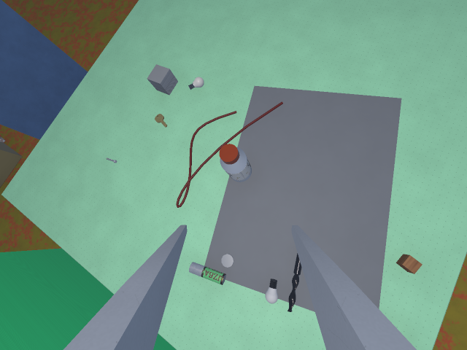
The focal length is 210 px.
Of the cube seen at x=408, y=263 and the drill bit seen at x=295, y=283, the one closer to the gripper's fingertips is the drill bit.
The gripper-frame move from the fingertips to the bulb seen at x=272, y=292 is 6 centimetres right, 23 centimetres down and 16 centimetres forward.
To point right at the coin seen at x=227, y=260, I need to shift 2 centimetres left and 21 centimetres down.
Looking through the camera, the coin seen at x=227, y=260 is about 38 centimetres away.
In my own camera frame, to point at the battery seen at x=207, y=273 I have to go down.
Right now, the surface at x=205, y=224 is 31 centimetres from the gripper tips.
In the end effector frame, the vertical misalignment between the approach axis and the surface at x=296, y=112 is 3 centimetres up.
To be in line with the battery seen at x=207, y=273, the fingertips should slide 5 centimetres left.
